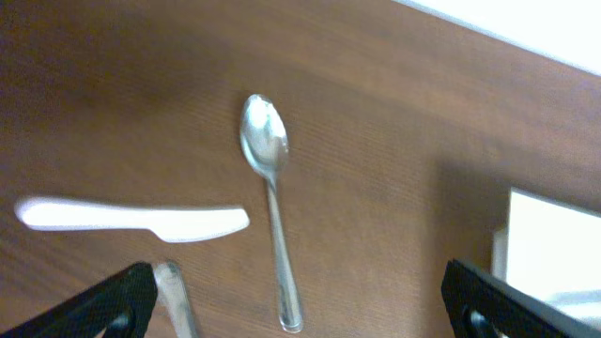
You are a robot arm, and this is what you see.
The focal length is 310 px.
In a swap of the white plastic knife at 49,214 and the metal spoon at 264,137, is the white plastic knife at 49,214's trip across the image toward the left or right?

right

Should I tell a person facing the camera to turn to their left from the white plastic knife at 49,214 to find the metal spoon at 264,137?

yes

